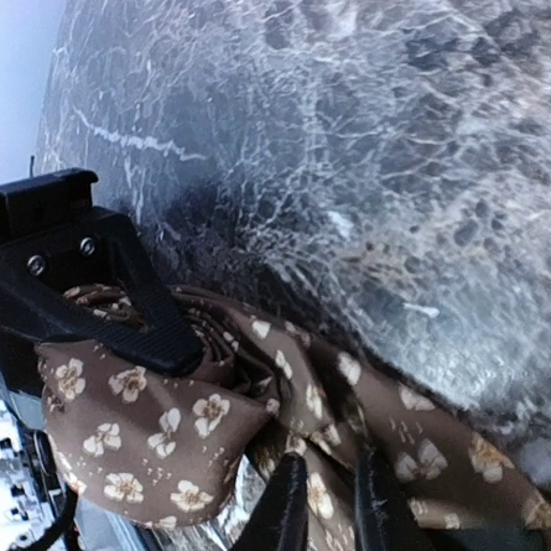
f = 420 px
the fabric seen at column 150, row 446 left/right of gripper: left
